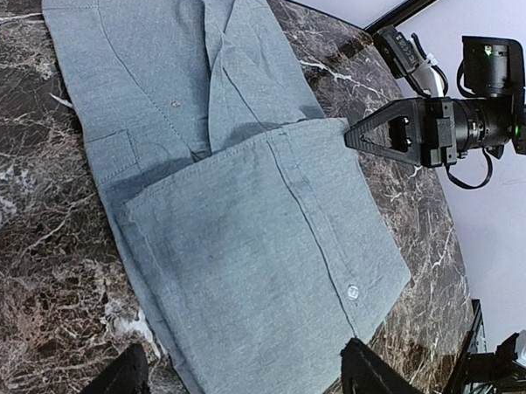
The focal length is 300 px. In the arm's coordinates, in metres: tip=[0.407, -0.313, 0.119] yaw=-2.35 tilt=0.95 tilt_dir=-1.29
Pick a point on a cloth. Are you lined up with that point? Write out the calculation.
Cloth: at (262, 259)
Spot straight below the gripper: (156, 335)
Error right in the picture ≈ 0.063 m
Error up in the picture ≈ 0.050 m
Picture right, in the arm's axes = (cos(yaw), sin(yaw)) = (cos(-2.35), sin(-2.35)) = (-0.703, -0.711)
Picture up, in the arm's axes = (-sin(yaw), cos(yaw)) = (0.711, -0.703)
Move = error right × picture right + error up × picture up = 0.063 × (-0.703, -0.711) + 0.050 × (0.711, -0.703) = (-0.009, -0.080) m
Goal = tip + move = (0.407, -0.313) + (-0.009, -0.080) = (0.398, -0.393) m
Distance to move = √((-0.009)² + (-0.080)²) = 0.081 m
Lined up (within 0.02 m)? 0.081 ≥ 0.02, so no
